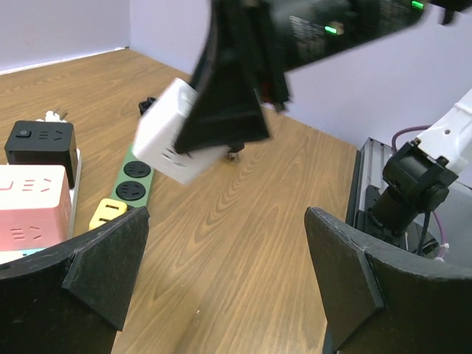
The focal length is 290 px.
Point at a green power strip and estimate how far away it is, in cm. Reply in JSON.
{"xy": [131, 188], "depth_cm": 37.7}
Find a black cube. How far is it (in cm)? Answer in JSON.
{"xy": [35, 143], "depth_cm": 30.9}
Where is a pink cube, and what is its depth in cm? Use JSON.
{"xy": [35, 197], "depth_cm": 25.7}
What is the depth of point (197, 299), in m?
0.317
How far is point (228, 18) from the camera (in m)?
0.160
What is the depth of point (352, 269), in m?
0.090
